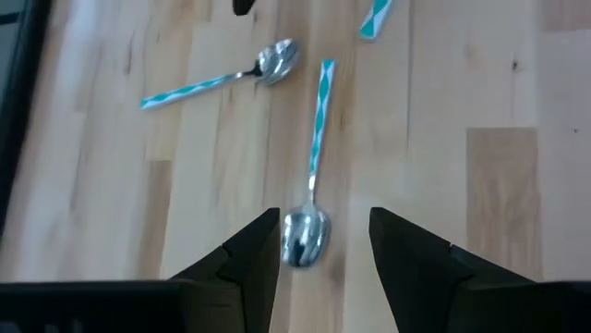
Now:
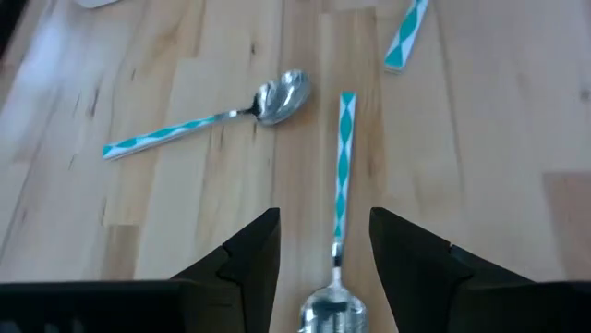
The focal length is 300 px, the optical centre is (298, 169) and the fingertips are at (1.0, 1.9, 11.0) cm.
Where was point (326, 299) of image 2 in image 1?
[300, 212]
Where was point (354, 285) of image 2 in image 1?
[321, 205]
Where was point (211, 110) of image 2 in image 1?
[222, 71]
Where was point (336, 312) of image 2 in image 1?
[306, 220]
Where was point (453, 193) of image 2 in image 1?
[400, 144]
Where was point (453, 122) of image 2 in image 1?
[409, 86]
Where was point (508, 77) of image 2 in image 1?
[459, 48]
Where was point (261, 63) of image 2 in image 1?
[261, 30]
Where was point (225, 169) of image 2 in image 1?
[234, 119]
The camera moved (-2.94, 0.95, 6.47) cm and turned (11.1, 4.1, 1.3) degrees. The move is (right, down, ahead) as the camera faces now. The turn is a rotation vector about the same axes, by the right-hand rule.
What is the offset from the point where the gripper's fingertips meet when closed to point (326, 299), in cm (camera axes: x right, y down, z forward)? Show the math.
Match in image 1: (300, 212)
Lens distortion: small
Without the rotation = (300, 212) rotated by (-11.1, -4.1, -1.3) degrees = (280, 274)
Disparity in x = 280 - 326 = -46 px
Pixels from centre = 280 - 298 = -18 px
Depth = (focal length · move right - pixels from centre · move ahead) / disparity = (300 · (-2.94) - (-18) · 6.47) / (-46) = (-882 - (-116.46)) / (-46) = -765.54 / (-46) = 16.6 cm
Right of the camera = (x - centre x) · depth / focal length = (326 - 298) · 16.6 / 300 = 1.5 cm
Down from the camera = (y - centre y) · depth / focal length = (299 - 169) · 16.6 / 300 = 7.2 cm
Offset = (right, down, depth) - fingertips = (1.5, 7.2, 16.6) - (1.0, 1.9, 11.0) = (0.5, 5.3, 5.6) cm
Between the fingers? no
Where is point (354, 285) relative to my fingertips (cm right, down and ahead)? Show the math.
Match in image 1: (321, 205)
Lens distortion: small
Without the rotation = (321, 205) rotated by (-11.1, -4.1, -1.3) degrees = (301, 266)
Disparity in x = 301 - 354 = -53 px
Pixels from centre = 301 - 298 = 3 px
Depth = (focal length · move right - pixels from centre · move ahead) / disparity = (300 · (-2.94) - 3 · 6.47) / (-53) = (-882 - 19.41) / (-53) = -901.41 / (-53) = 17.0 cm
Right of the camera = (x - centre x) · depth / focal length = (354 - 298) · 17.0 / 300 = 3.2 cm
Down from the camera = (y - centre y) · depth / focal length = (285 - 169) · 17.0 / 300 = 6.6 cm
Offset = (right, down, depth) - fingertips = (3.2, 6.6, 17.0) - (1.0, 1.9, 11.0) = (2.2, 4.7, 6.0) cm
Between the fingers? no
